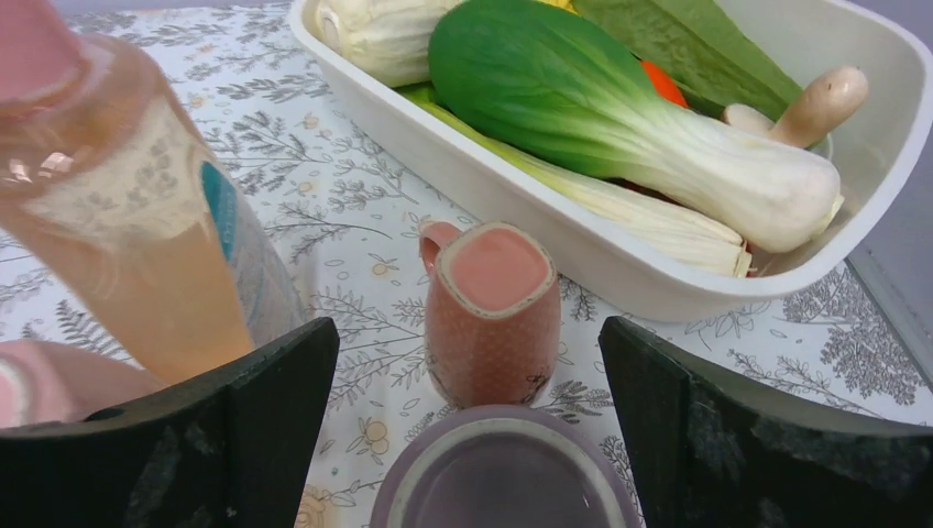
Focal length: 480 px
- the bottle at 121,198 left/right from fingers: 9.1 cm to the left
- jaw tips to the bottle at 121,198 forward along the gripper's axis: 1.2 cm
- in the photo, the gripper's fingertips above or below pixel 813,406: above
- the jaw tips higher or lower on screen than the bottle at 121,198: lower
